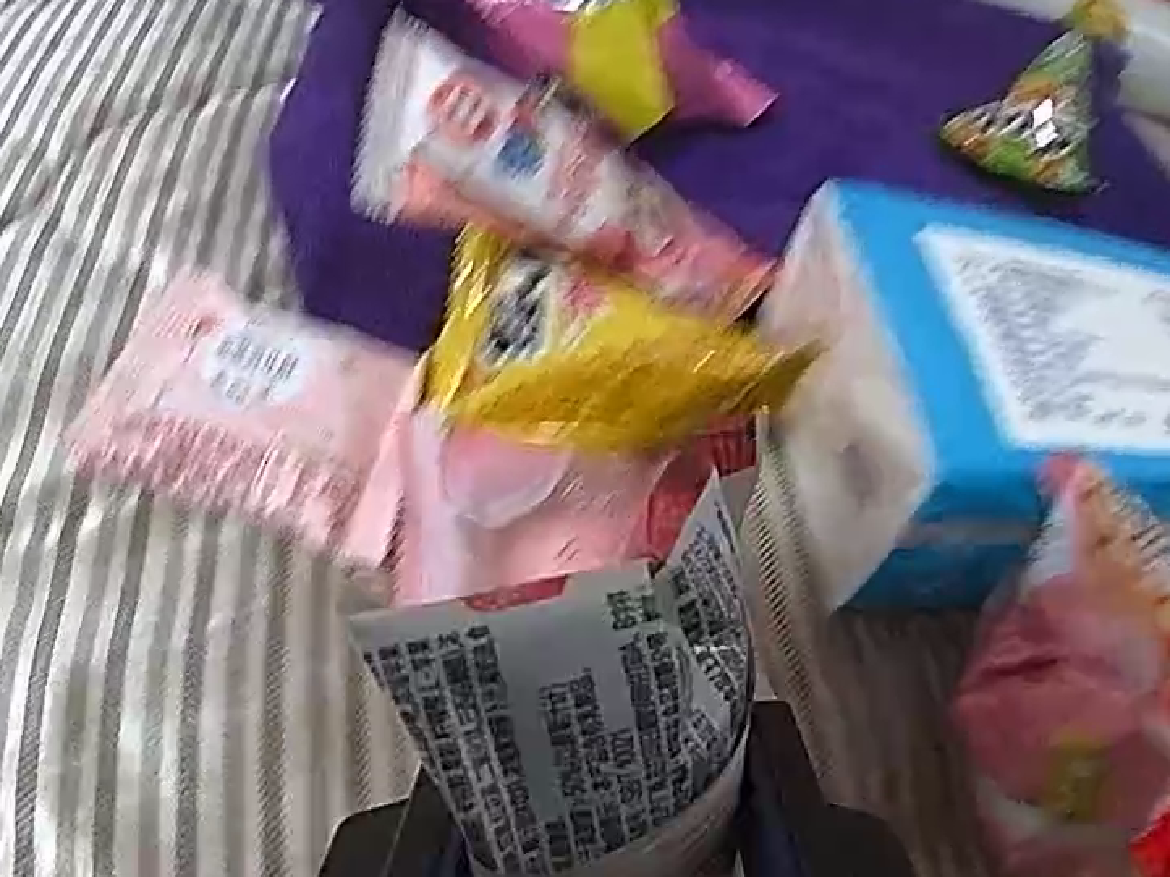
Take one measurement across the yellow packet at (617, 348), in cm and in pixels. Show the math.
True span ≈ 3.4 cm
Opposite edges: (582, 448), (639, 290)
Apparent span = √((639 − 582)² + (448 − 290)²) = 168 px
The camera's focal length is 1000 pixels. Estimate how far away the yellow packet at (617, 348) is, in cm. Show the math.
Depth = focal length × true span ÷ apparent span = 1000 × 3.4 ÷ 168 = 20.2 cm
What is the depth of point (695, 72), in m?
0.296
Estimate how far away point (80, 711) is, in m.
0.168
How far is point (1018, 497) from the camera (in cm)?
19.5
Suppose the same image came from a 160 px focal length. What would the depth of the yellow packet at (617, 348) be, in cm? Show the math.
Depth = focal length × true span ÷ apparent span = 160 × 3.4 ÷ 168 = 3.2 cm
